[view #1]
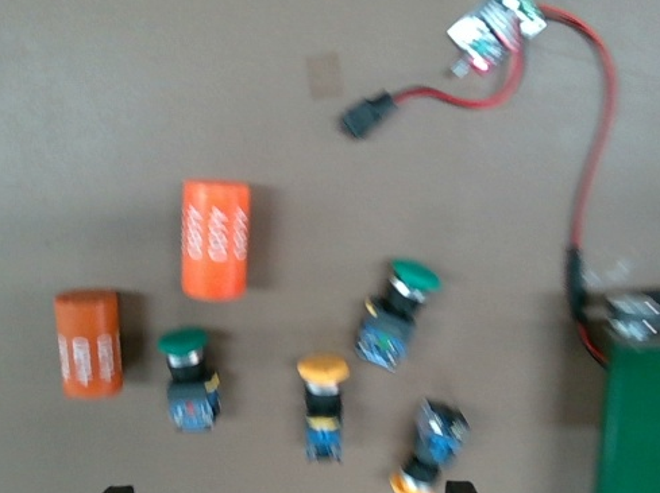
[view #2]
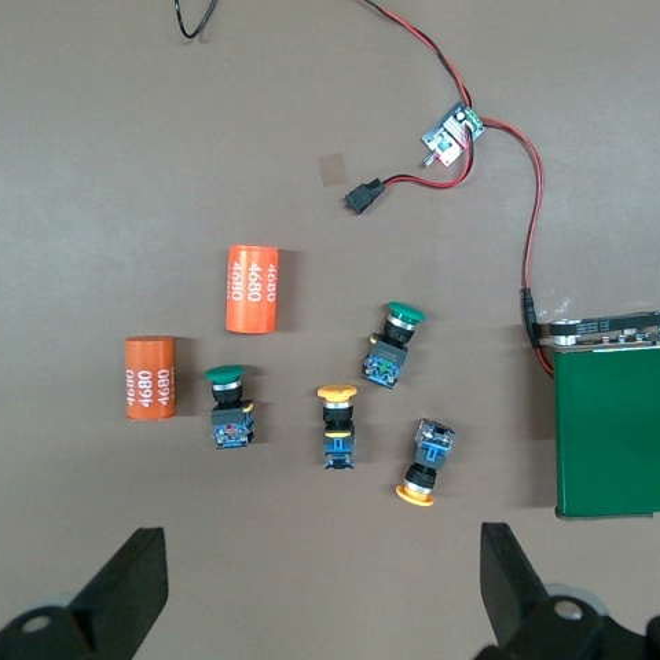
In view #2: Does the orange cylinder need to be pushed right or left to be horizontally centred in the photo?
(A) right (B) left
(A) right
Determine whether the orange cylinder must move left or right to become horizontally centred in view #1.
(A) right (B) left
(A) right
